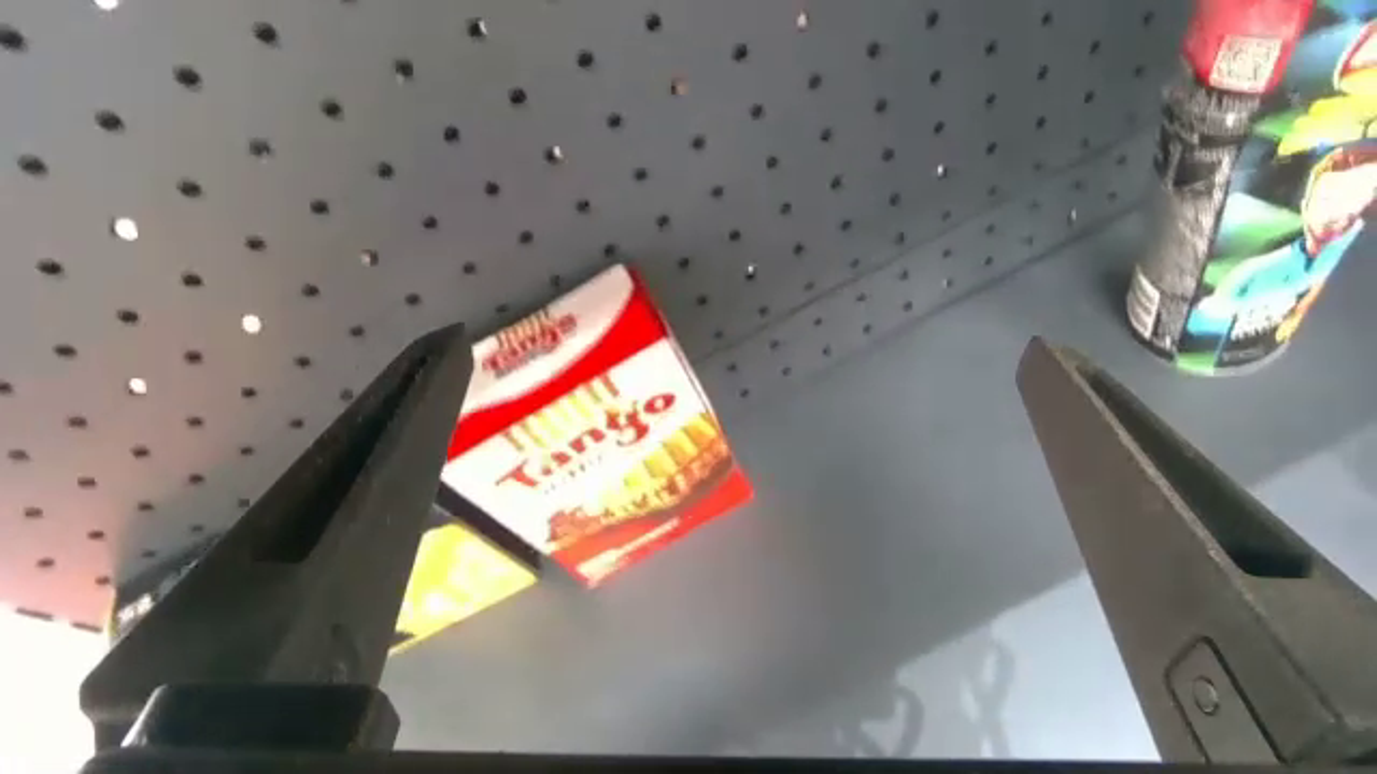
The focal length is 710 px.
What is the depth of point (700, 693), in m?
0.317
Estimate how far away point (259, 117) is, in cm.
20.1
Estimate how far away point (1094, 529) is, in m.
0.106
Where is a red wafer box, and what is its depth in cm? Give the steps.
Position in the image: (590, 452)
Endpoints: (471, 500), (693, 376)
Span in the image = √((693 − 471)² + (500 − 376)²) = 254 px
Physical span ≈ 10.0 cm
Depth = focal length × physical span / span in the image = 710 × 10.0 / 254 = 28.0 cm
